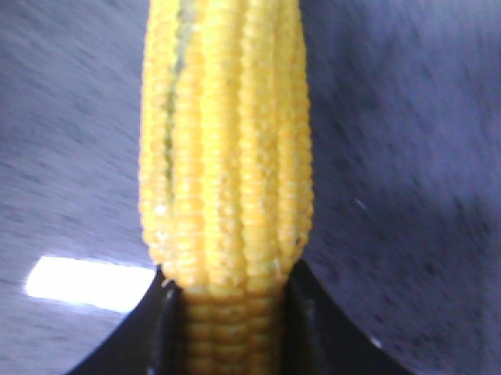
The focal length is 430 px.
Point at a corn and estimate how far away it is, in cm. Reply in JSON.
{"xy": [226, 175], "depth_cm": 9.4}
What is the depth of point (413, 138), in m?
0.17
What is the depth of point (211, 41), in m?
0.10
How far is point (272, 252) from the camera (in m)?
0.10
